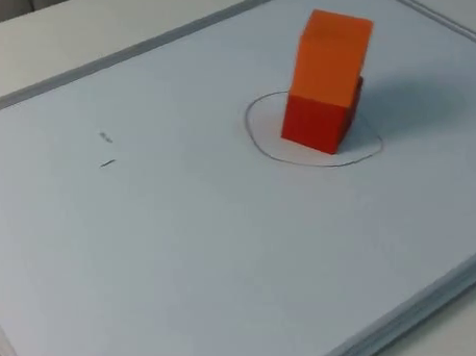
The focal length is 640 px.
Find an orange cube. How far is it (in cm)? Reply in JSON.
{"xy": [324, 94], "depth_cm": 51.6}
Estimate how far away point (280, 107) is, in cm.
60.4
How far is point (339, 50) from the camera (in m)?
0.487
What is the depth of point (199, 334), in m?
0.443
